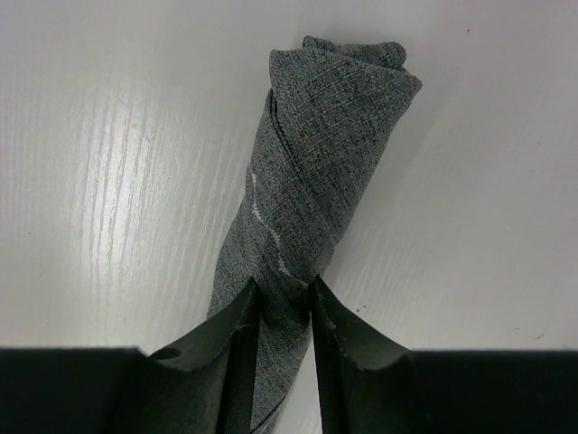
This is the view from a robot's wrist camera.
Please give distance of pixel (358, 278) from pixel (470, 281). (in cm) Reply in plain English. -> distance from pixel (358, 278) to pixel (470, 281) is roughly 6.0 cm
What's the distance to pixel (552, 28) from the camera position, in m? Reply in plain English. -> Pixel (552, 28) has a depth from the camera of 0.143 m.
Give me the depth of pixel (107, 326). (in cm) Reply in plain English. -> The distance from the camera to pixel (107, 326) is 17.9 cm.
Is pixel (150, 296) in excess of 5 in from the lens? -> Yes
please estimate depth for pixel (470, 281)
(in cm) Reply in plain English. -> The distance between the lens and pixel (470, 281) is 18.2 cm.
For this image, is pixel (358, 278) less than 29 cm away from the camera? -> Yes
